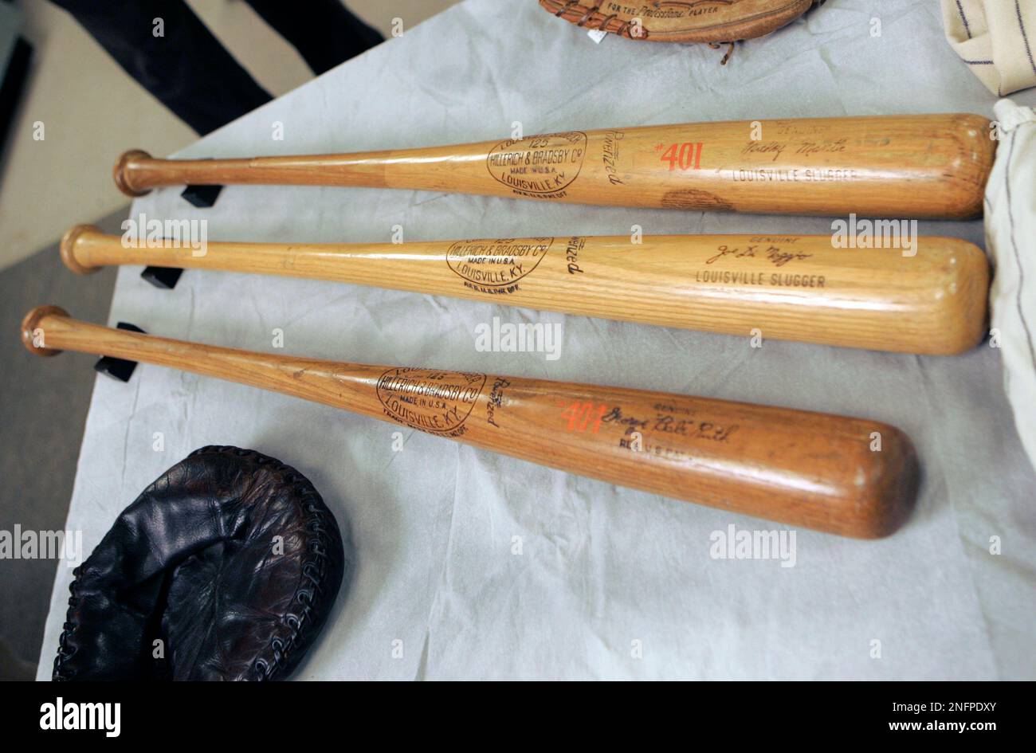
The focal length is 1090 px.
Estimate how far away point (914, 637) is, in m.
0.961
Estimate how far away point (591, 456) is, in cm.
101.9
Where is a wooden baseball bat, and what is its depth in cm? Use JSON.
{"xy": [639, 282], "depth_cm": 106.0}
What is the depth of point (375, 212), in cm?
145.9
